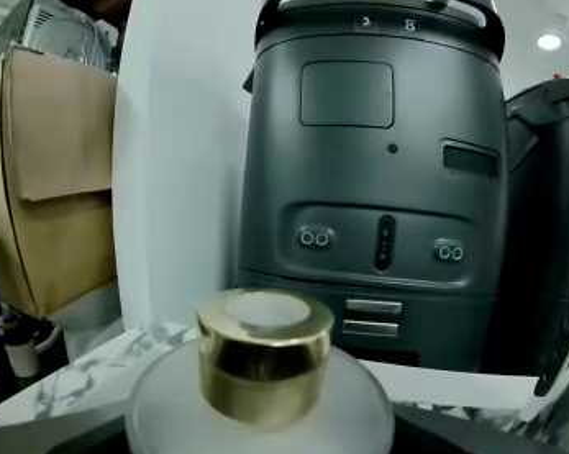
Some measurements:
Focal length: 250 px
Work out how far point (130, 197) is from the camera's viewpoint. Tell me briefly.
I'd say 42.6 centimeters.
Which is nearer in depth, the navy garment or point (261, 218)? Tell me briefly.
The camera can't see the navy garment from here.
Point to the gold cap, then give the depth in cm.
(264, 356), 5.9 centimeters
